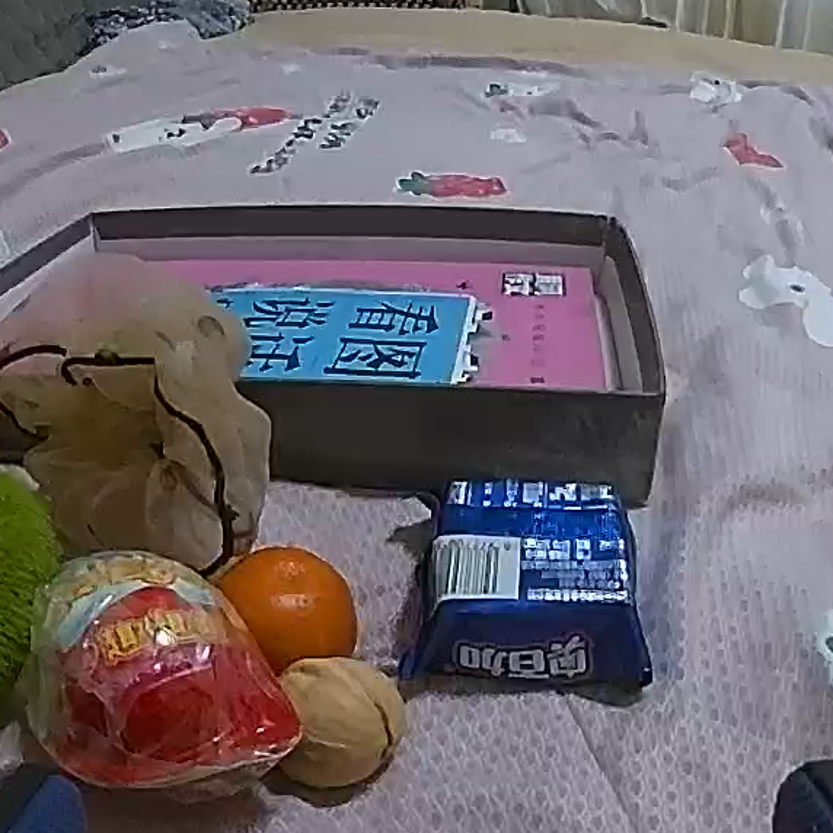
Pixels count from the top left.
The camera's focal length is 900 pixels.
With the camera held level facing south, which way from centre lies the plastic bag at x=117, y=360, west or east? east
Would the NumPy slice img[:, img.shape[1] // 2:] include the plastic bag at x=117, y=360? no
